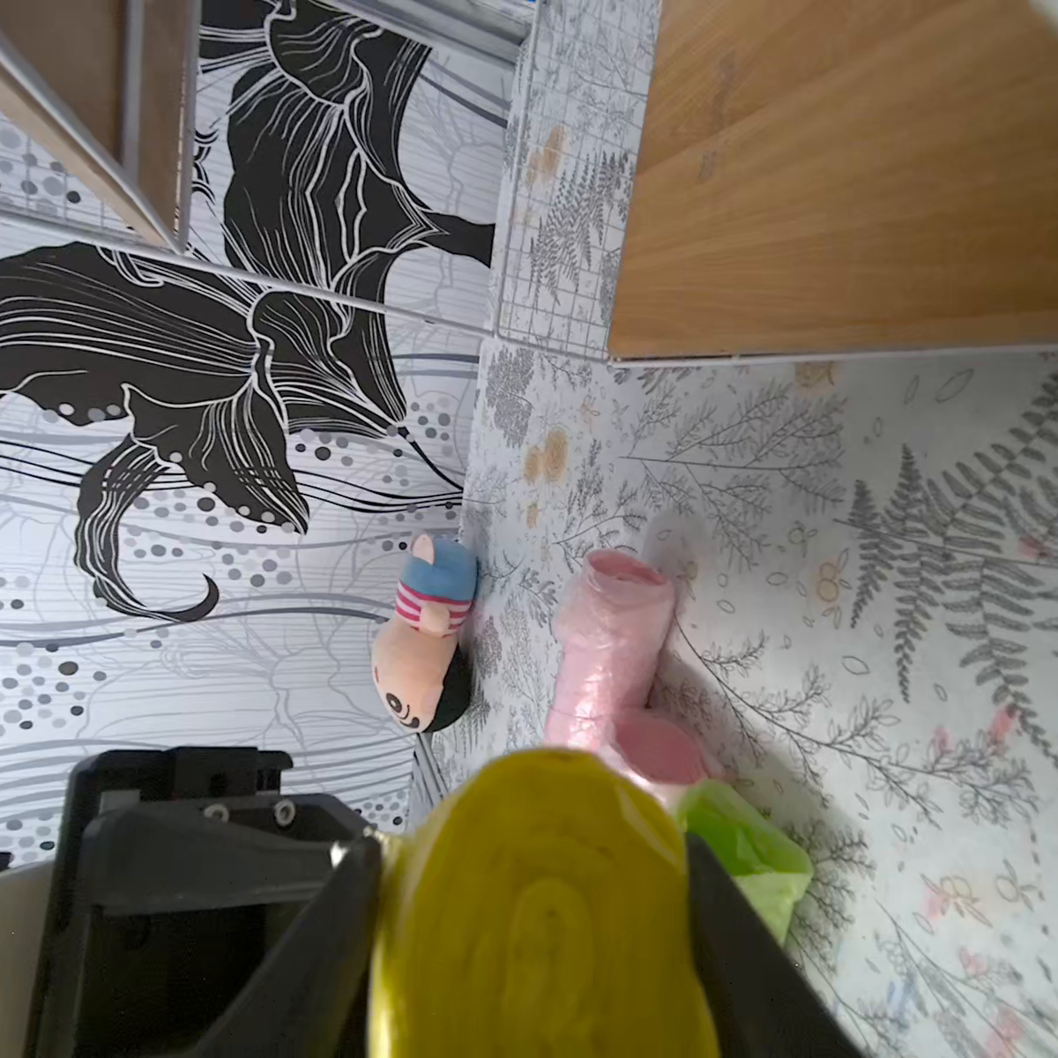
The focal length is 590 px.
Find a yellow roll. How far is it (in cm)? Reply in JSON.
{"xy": [532, 957], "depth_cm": 7.7}
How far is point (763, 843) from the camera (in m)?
0.220
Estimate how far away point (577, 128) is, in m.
0.436
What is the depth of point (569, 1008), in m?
0.076
